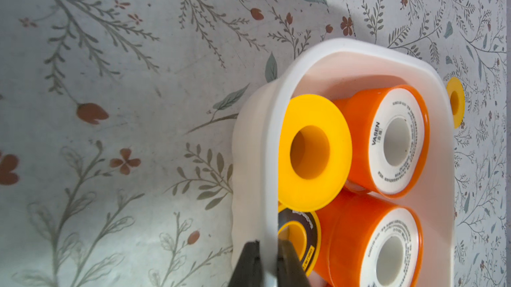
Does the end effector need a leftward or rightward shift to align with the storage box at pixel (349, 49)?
right
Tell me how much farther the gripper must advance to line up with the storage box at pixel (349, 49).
approx. 2.1 in
